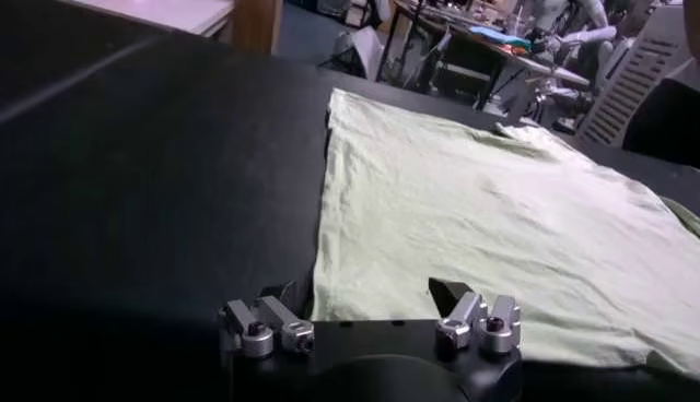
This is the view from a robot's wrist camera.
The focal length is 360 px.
Please compute the straight-line distance between the spot at x=523, y=40 and the spot at x=212, y=234. In mm, please.
=> 2071
i need the depth for the spot at x=212, y=234
In mm, please.
=> 270
Estimate depth: the spot at x=133, y=281. In mm, please.
=> 222
If I drew a straight line from the spot at x=113, y=222 to the spot at x=133, y=281, how long would it be, in mm?
=> 58
distance camera the spot at x=573, y=27
In mm, please.
=> 2649
